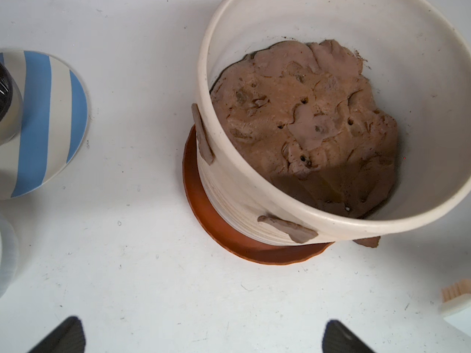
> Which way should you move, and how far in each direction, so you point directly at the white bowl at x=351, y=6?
Slide 128 mm right and 122 mm up.
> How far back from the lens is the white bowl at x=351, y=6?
Approximately 218 mm.
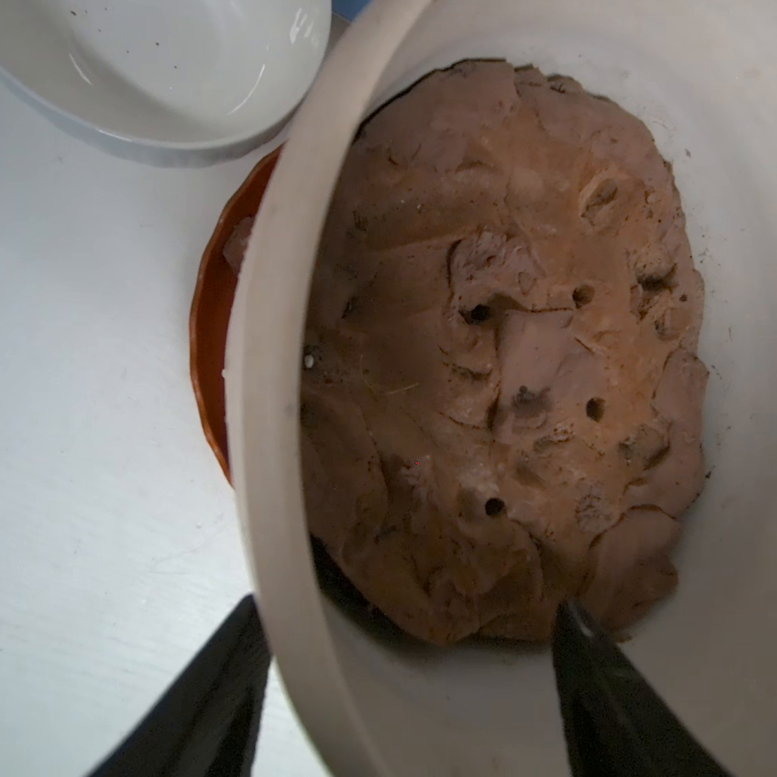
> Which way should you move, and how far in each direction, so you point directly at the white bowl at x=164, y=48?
Slide 108 mm left and 108 mm up.
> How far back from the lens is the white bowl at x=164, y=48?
Approximately 199 mm.
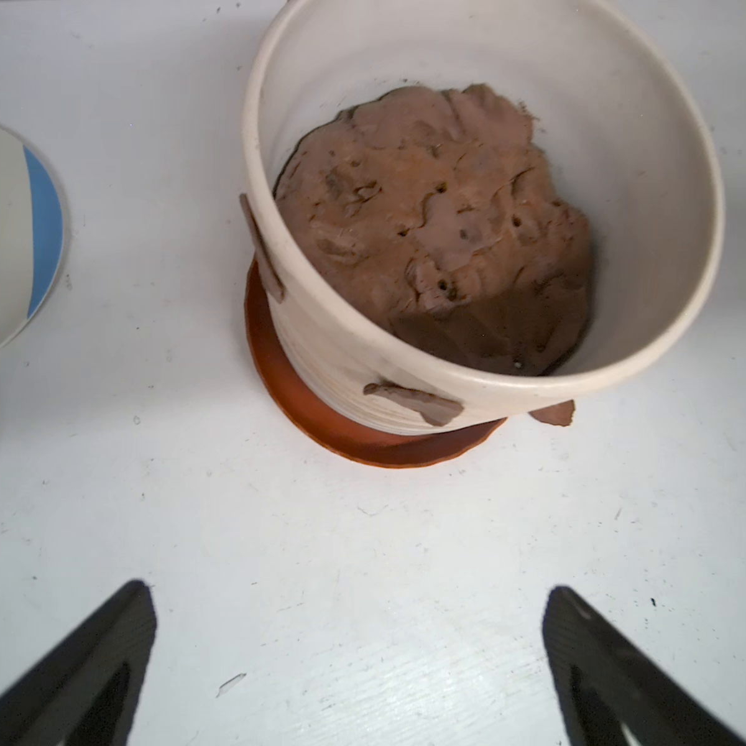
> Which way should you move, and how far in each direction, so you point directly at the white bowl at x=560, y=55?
Slide 109 mm right and 124 mm up.
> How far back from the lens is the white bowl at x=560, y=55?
Approximately 218 mm.
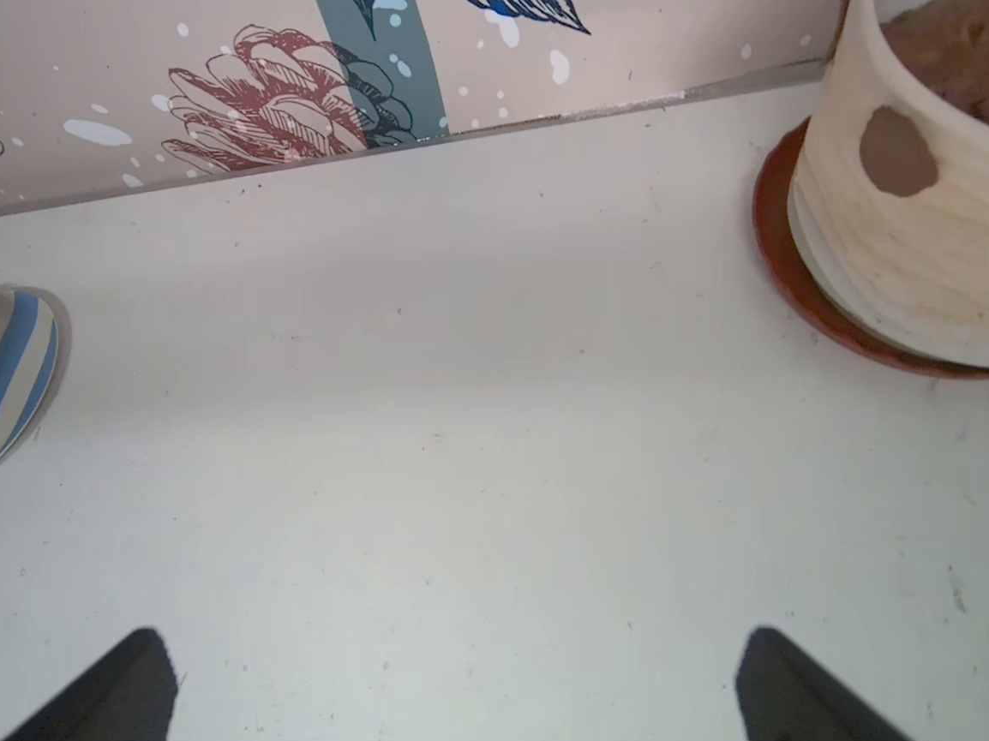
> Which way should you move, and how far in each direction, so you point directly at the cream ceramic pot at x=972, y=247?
Slide 234 mm right and 2 mm up.
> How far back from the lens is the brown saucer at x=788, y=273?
Approximately 384 mm.
